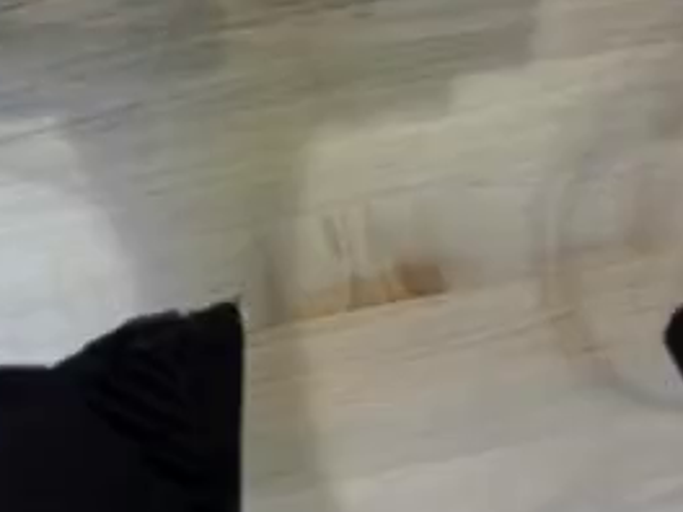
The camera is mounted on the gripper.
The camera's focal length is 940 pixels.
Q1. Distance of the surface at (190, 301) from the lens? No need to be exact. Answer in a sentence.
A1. It's roughly 0.35 m from the lens.

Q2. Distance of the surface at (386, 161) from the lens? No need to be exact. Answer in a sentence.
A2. It's roughly 0.34 m from the lens.

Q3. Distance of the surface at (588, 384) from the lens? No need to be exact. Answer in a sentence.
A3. It's roughly 0.43 m from the lens.

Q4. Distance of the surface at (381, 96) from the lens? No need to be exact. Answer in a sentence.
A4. It's roughly 0.33 m from the lens.

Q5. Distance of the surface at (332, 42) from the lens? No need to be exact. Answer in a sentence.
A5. It's roughly 0.31 m from the lens.

